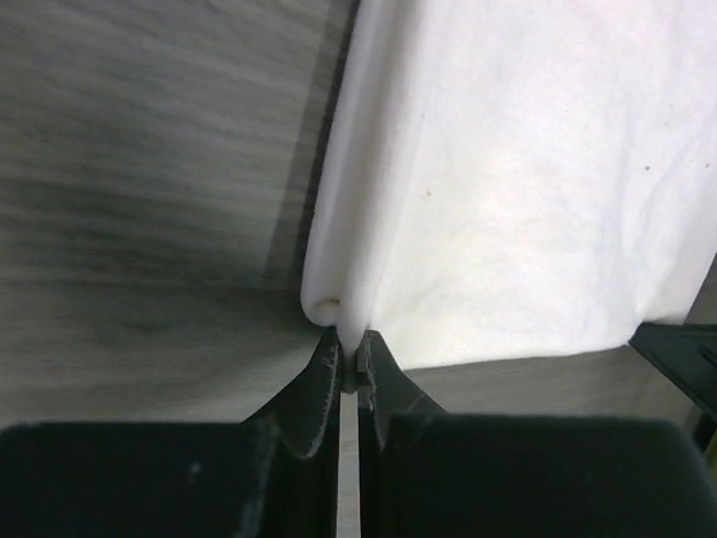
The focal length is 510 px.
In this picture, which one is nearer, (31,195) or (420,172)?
(31,195)

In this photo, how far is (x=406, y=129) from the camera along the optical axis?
0.432ft

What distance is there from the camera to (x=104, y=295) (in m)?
0.112

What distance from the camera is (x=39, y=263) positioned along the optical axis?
0.102 meters

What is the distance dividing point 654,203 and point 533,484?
0.824 ft

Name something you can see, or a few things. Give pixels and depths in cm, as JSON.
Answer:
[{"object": "cream fabric", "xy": [531, 158], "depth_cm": 17.6}]

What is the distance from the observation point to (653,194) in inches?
9.29

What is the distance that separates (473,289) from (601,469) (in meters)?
0.151

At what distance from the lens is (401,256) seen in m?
0.155

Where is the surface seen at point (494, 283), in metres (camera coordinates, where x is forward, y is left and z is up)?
(0.186, -0.050, -0.005)

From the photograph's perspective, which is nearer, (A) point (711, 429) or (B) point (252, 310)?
(B) point (252, 310)

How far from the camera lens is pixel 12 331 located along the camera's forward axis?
0.103 m

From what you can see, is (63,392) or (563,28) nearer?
(63,392)

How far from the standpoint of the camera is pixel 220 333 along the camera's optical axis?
13.3cm

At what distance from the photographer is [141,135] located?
0.104 meters

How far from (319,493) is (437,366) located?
0.141 m

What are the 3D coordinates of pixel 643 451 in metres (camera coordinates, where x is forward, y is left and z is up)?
(0.032, -0.019, -0.012)
